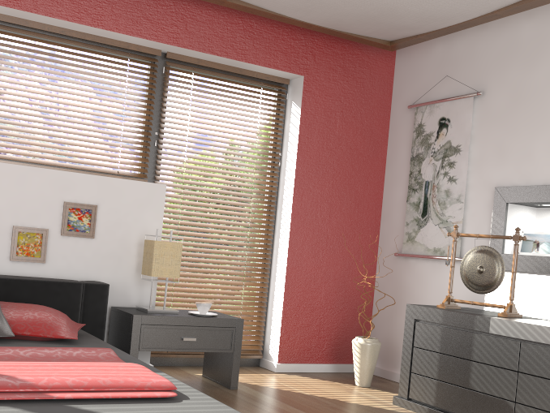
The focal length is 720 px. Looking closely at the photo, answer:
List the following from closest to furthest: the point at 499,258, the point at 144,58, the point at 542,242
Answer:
1. the point at 499,258
2. the point at 542,242
3. the point at 144,58

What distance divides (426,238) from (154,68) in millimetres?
2182

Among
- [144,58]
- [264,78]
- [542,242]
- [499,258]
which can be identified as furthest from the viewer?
[264,78]

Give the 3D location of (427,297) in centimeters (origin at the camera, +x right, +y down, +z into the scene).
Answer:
(105, 63, 497)

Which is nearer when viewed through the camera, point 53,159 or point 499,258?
point 499,258

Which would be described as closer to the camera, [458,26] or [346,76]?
[458,26]

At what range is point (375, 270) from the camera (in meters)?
5.48

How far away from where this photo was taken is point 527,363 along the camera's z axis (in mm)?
3534

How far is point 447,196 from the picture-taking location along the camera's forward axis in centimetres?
491

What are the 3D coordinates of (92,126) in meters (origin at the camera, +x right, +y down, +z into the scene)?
(-1.18, -0.51, 4.61)

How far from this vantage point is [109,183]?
432 cm

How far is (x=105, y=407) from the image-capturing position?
2.18m

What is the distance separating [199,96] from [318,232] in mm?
1286

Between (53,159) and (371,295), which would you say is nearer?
(53,159)

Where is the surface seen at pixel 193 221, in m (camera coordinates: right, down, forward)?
(-0.57, 0.10, 4.97)

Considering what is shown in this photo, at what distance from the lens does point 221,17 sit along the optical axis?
15.9 ft

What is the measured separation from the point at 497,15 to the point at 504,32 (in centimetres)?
31

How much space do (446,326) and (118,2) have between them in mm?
2763

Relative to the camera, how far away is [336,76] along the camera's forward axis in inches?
209

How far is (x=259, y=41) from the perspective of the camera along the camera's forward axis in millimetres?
4979

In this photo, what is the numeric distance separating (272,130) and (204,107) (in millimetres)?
566

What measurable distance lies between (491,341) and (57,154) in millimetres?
2757

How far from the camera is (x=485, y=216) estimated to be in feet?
15.2
